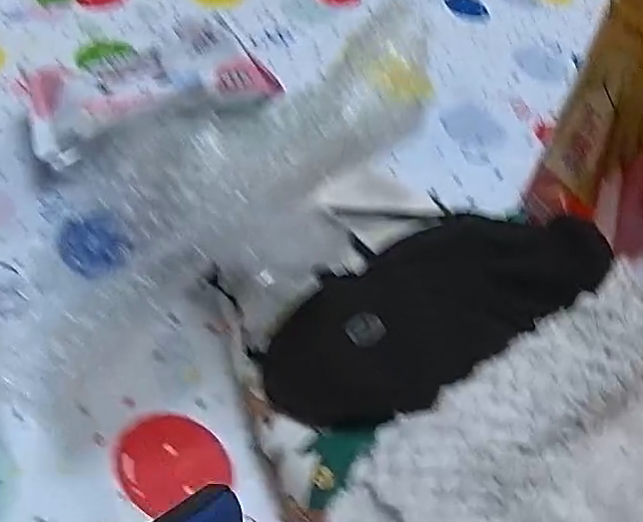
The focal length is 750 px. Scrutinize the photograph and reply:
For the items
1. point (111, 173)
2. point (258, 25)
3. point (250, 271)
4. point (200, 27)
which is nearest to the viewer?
point (250, 271)

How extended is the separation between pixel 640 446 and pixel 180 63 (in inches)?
12.06

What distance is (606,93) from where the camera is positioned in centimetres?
31.2

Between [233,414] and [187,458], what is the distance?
27 mm

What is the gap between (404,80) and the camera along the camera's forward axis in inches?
10.23

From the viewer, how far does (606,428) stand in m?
0.234

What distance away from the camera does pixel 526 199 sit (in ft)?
1.267

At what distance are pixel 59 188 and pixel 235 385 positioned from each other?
0.510ft

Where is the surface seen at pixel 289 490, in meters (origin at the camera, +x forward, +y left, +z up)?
(0.246, 0.013, -0.077)

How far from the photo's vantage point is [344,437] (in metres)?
0.244

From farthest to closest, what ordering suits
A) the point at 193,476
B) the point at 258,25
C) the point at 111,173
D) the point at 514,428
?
the point at 258,25 → the point at 111,173 → the point at 193,476 → the point at 514,428

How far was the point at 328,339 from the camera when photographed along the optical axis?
0.265m

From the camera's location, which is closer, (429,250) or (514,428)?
(514,428)

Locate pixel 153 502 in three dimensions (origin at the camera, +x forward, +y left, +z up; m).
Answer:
(0.253, 0.062, -0.084)

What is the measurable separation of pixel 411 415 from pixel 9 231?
0.224 meters

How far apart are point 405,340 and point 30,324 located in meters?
0.164

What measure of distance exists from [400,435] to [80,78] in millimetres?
269

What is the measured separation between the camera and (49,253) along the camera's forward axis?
1.109ft

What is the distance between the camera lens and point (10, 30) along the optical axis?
49.1 centimetres

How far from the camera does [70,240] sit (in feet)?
1.131

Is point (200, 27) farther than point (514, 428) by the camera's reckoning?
Yes

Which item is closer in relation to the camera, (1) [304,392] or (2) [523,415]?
(2) [523,415]

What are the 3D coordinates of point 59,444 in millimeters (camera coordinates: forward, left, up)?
(265, 101, -66)
